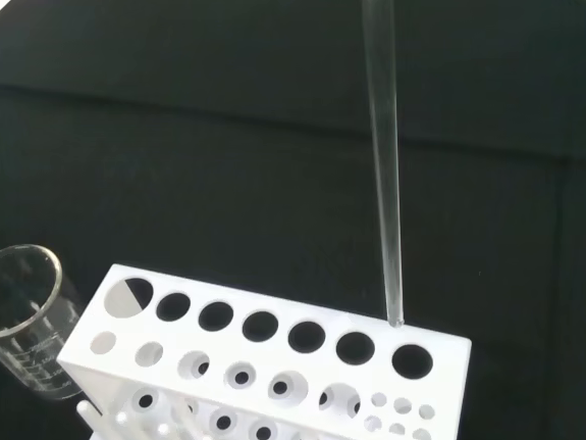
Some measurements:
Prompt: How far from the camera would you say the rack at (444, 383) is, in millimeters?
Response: 333 millimetres

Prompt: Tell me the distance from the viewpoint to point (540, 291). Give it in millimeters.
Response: 465 millimetres

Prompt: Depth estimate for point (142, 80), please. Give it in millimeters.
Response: 693 millimetres

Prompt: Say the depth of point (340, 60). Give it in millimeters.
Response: 674 millimetres

